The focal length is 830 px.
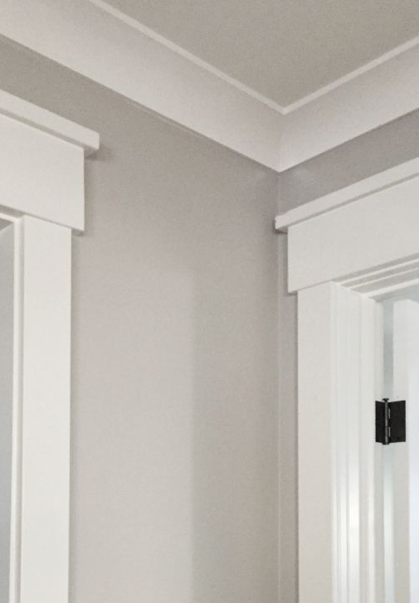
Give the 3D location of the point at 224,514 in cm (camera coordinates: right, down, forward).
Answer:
(3, 38, 150)

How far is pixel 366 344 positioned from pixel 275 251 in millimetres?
261

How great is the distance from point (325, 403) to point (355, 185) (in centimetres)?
40

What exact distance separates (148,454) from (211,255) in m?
0.40

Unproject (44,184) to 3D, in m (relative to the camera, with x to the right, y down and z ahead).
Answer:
(-0.25, -0.18, 1.26)

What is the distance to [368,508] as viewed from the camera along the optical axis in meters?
1.56

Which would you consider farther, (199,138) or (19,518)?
(199,138)

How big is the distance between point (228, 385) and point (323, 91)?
1.92 feet

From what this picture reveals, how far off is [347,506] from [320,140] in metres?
0.70

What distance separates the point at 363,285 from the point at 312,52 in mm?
437

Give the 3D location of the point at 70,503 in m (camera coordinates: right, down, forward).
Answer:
(-0.21, 0.31, 1.25)

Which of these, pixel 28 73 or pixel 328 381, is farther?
pixel 328 381

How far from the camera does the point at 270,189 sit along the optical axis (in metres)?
1.71

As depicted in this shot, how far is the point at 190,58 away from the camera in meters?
1.47

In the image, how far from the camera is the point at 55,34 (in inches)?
51.3

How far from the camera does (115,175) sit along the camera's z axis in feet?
4.61

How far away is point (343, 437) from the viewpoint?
155 cm

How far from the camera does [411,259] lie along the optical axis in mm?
1455

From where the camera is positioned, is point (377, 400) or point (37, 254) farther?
point (377, 400)

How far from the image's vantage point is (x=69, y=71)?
1.35 m

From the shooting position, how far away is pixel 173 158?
1514 mm
